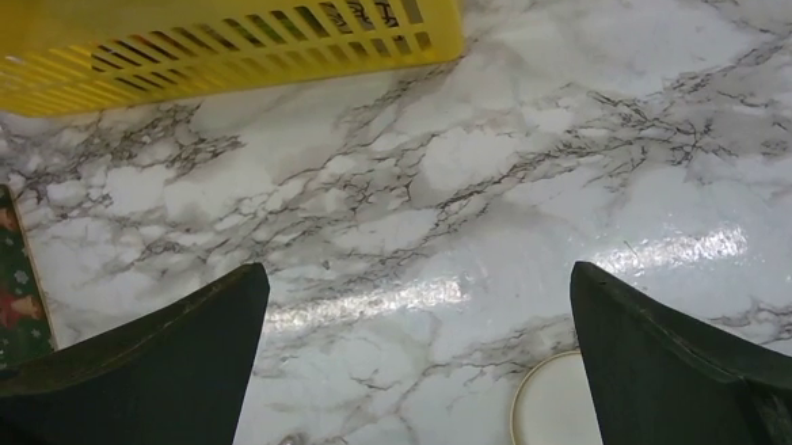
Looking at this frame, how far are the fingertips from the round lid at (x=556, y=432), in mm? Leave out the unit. 214
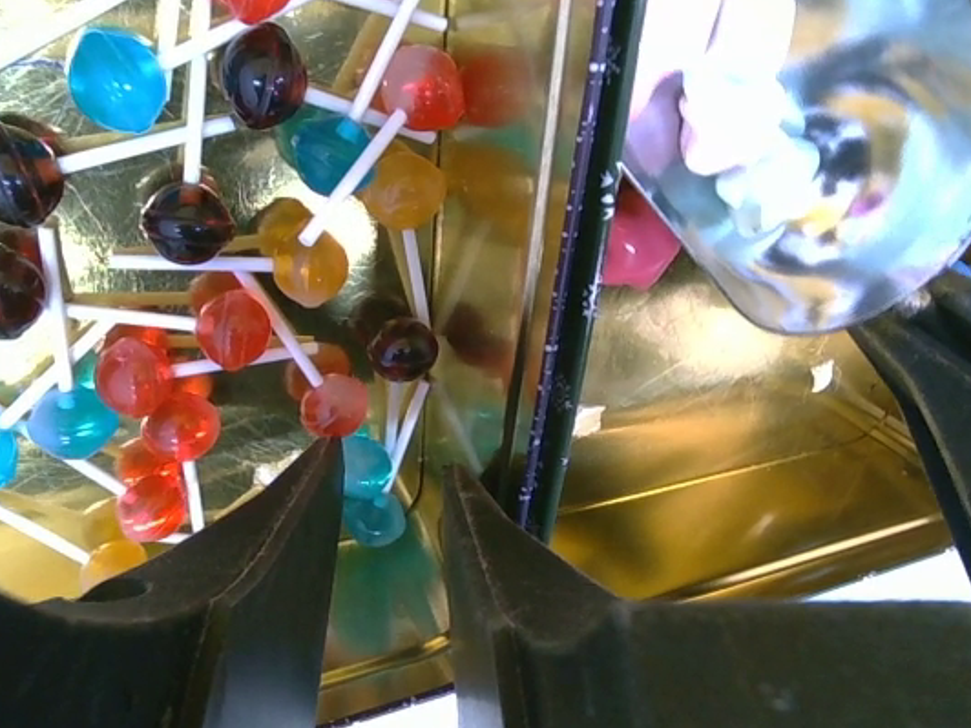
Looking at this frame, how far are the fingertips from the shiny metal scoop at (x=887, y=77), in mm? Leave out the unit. 118
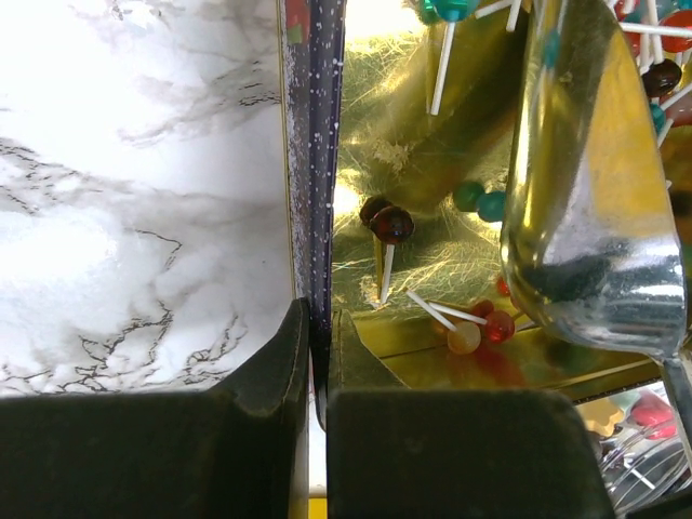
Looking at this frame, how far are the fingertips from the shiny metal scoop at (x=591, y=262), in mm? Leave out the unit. 83
